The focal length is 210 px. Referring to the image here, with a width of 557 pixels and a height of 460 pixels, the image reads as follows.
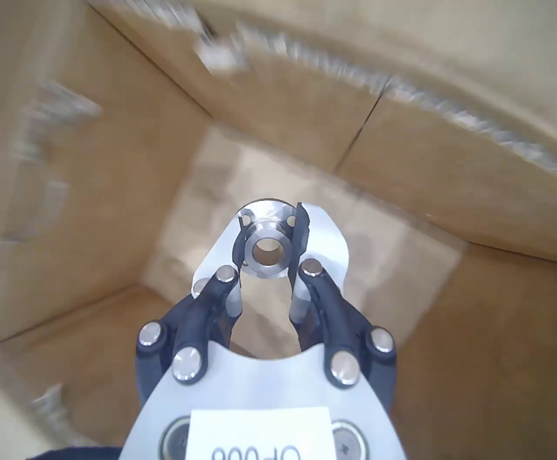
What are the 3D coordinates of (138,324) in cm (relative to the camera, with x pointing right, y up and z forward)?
(-13.3, -10.3, 20.7)

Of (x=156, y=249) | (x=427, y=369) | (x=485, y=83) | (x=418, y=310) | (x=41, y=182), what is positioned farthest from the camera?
(x=156, y=249)

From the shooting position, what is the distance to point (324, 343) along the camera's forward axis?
6.3 centimetres

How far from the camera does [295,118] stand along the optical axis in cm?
11.4

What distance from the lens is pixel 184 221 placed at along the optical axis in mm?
246

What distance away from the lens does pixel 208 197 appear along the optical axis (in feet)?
0.782

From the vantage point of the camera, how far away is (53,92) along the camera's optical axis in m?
0.099

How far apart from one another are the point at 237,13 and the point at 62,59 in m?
0.102

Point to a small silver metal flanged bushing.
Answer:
(266, 269)

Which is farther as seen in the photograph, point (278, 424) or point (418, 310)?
point (418, 310)

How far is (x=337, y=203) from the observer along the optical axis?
20.5 cm

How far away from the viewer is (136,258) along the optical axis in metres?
0.233

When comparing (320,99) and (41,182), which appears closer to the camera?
(320,99)

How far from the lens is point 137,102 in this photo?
143 mm

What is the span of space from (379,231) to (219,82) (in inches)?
7.06

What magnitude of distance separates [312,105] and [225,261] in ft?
0.263

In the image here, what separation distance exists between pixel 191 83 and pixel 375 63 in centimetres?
13.0

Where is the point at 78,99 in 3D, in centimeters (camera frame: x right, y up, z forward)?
(-10.9, 7.0, 11.2)
